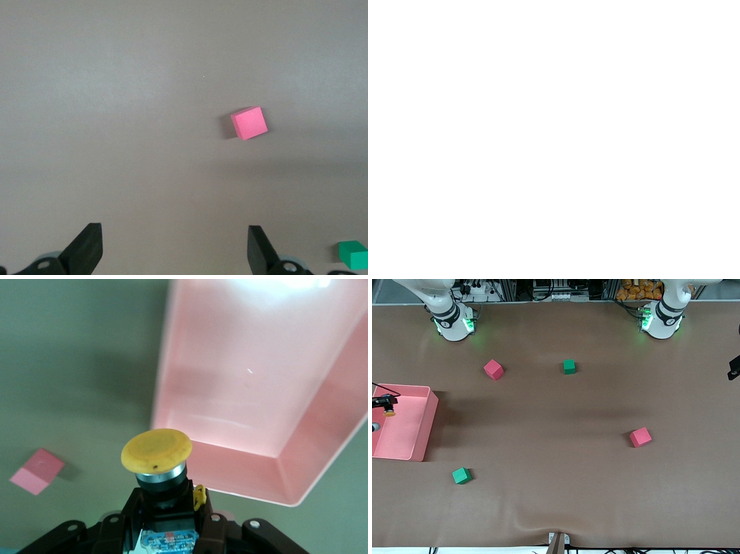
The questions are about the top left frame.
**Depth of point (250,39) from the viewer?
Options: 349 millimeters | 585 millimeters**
585 millimeters

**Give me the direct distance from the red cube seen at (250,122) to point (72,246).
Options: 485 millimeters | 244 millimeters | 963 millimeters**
485 millimeters

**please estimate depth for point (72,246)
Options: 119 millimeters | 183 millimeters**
119 millimeters

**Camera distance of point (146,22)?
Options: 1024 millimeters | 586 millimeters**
586 millimeters

